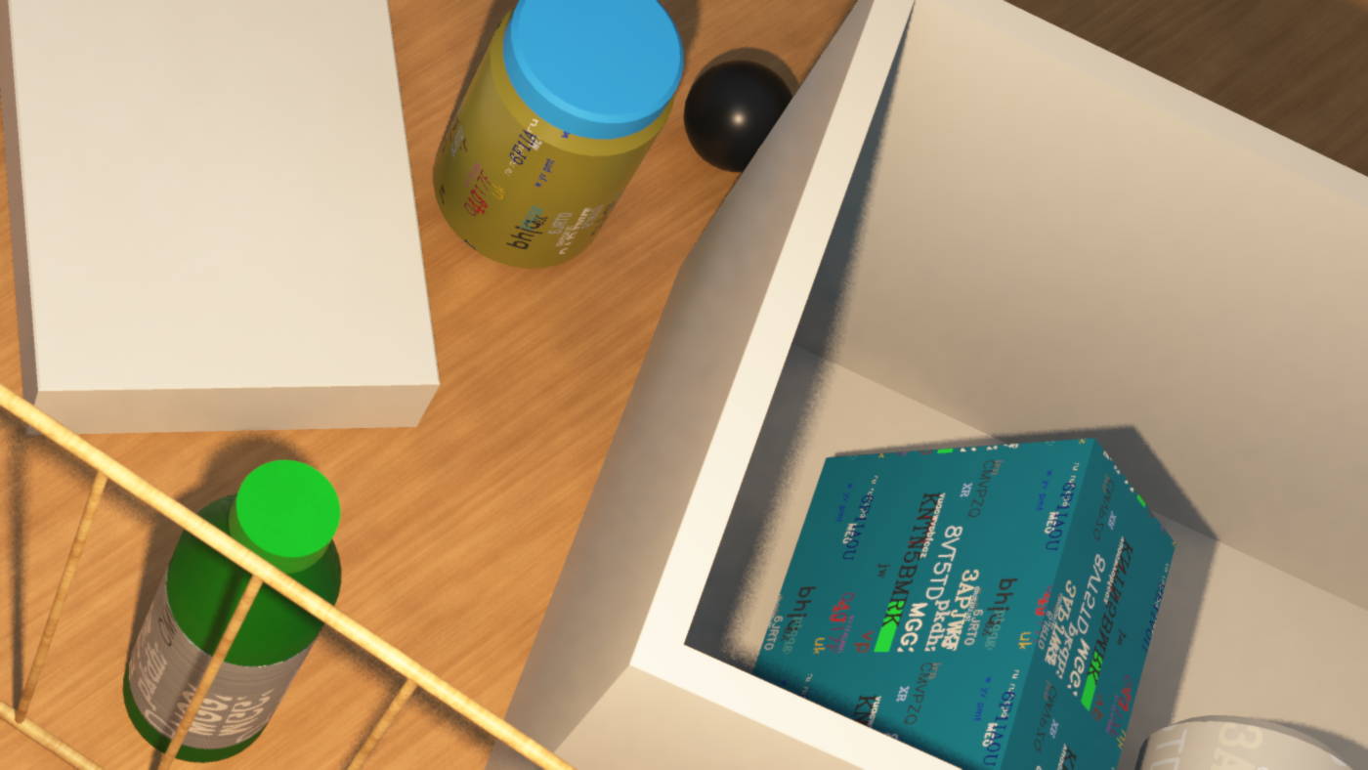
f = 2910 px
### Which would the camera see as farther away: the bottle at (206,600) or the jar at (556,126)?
the jar

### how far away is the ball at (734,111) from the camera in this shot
1082 mm

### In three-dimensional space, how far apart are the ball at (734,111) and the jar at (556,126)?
117 mm

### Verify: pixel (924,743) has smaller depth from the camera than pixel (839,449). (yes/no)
yes

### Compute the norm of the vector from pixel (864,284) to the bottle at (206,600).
296 mm

